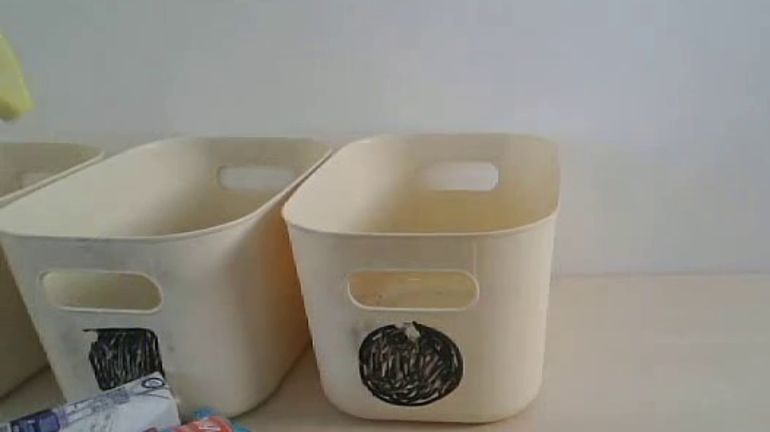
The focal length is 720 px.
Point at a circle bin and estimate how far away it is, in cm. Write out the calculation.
Position in the image: (403, 340)
Edge pixels: (300, 278), (550, 278)
Size in the image = 550 - 300 = 250 px
True size ~ 15.7 cm
Distance from the camera = focal length * true size / size in the image = 720 * 15.7 / 250 = 45.2 cm
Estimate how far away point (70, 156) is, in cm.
63.5
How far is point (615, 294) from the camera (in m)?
0.66
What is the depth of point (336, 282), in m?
0.44
